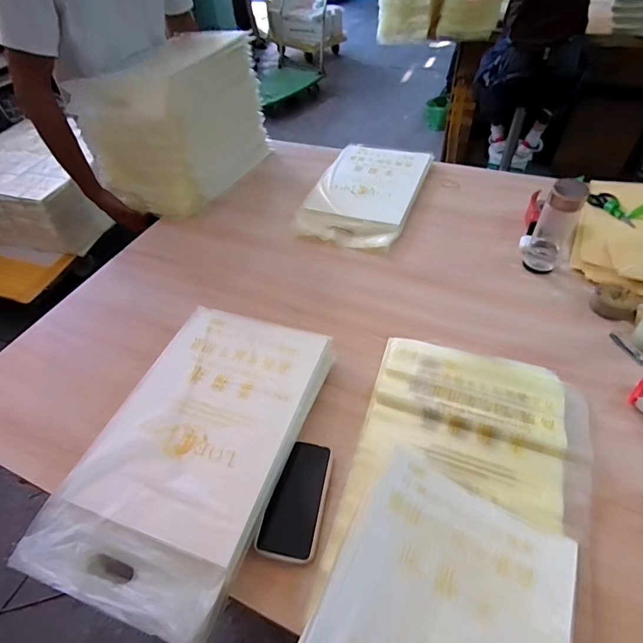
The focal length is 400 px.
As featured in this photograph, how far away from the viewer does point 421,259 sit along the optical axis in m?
0.92

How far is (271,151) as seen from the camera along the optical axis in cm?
128.8

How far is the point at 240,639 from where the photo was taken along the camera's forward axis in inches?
43.85

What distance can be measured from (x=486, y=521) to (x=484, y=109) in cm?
218.5

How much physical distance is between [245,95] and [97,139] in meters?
0.41

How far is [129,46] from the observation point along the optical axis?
3.340ft

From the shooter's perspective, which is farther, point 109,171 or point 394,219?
point 109,171

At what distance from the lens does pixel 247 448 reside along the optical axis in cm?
58.8

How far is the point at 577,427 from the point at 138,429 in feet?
2.21

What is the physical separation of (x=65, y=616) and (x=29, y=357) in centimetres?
84.9

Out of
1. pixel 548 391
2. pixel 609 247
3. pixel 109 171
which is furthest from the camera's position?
pixel 109 171

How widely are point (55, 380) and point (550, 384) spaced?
1056mm

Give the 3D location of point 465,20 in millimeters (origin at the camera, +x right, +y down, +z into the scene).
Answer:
(682, -1426, 1894)

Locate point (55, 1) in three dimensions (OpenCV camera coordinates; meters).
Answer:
(-0.574, -0.689, 0.861)

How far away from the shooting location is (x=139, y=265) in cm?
104.7

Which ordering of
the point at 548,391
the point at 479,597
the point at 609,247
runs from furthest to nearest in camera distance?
the point at 609,247
the point at 548,391
the point at 479,597

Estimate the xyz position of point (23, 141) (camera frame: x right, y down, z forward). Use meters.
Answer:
(-1.417, -0.858, 1.901)

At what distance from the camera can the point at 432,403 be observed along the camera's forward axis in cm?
66.3

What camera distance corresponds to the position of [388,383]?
697mm

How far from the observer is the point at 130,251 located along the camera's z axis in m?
1.03

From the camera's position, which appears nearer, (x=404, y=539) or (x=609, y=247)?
(x=404, y=539)

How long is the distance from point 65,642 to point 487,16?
285.5 cm

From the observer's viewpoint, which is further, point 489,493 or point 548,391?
point 548,391
